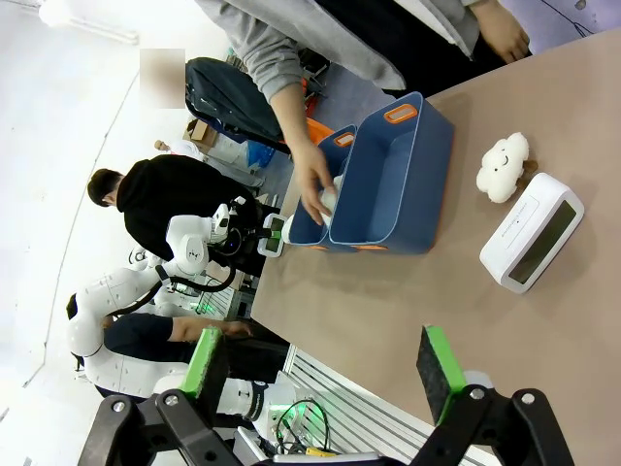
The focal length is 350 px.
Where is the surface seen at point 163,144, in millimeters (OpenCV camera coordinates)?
(-2192, -1416, 4799)

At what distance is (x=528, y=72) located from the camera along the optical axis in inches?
17.62

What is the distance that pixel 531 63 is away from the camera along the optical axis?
443mm

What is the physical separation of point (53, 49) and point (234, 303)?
467.8cm

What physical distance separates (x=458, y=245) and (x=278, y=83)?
0.505m

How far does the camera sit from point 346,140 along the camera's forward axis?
0.819m

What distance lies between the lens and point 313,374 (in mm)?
986

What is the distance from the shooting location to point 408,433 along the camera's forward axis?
24.34 inches

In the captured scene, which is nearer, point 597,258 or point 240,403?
point 597,258

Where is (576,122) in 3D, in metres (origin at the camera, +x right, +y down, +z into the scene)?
(0.355, -0.155, 0.356)

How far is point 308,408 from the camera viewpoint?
95.1cm

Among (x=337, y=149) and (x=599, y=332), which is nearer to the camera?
(x=599, y=332)

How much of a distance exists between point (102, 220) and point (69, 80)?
210.2 centimetres

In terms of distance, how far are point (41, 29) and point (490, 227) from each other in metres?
5.911

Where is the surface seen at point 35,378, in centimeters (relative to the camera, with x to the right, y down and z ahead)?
(-367.8, 185.1, 339.9)

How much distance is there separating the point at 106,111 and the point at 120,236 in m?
1.812

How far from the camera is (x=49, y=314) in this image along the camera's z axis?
3.781 meters

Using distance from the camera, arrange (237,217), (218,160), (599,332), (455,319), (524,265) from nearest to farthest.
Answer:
(599,332)
(524,265)
(455,319)
(237,217)
(218,160)

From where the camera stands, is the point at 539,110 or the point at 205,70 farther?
the point at 205,70

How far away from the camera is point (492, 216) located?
45.7cm

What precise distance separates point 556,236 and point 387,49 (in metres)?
0.532

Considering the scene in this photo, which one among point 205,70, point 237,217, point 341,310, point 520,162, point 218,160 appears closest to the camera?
point 520,162

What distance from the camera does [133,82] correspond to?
4.399 metres
